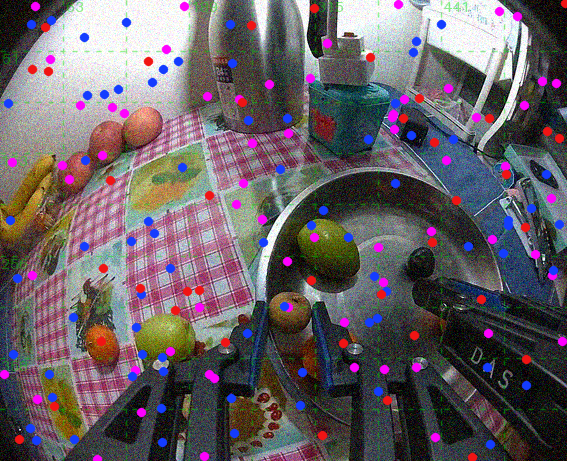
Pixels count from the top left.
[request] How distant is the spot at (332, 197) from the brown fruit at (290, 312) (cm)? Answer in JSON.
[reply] {"result_cm": 12}
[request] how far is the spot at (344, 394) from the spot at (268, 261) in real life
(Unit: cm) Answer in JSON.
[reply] {"result_cm": 10}
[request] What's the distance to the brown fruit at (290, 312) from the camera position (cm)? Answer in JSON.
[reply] {"result_cm": 11}
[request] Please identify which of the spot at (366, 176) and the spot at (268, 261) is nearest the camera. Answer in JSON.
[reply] {"result": "spot at (268, 261)"}
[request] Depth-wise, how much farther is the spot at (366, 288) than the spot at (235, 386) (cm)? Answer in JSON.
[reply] {"result_cm": 11}
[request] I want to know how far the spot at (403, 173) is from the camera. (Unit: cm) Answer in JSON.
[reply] {"result_cm": 19}
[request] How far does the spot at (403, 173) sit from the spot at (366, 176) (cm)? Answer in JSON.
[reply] {"result_cm": 4}
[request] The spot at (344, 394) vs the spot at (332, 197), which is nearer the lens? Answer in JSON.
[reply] {"result": "spot at (344, 394)"}
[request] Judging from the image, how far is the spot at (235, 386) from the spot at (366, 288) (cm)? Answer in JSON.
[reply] {"result_cm": 14}
